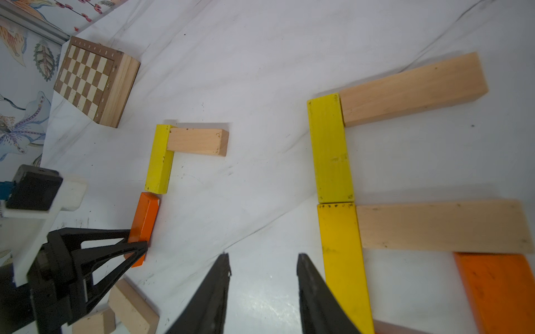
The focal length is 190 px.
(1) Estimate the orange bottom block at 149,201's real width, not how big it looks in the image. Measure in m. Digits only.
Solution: 0.029
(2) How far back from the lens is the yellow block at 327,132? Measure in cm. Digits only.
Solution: 16.5
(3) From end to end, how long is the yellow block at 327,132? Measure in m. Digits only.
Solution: 0.088
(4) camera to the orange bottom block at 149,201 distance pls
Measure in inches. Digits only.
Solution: 9.7
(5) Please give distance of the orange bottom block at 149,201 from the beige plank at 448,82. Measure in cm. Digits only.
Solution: 32.1
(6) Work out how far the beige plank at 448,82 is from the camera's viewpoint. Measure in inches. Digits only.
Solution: 5.3
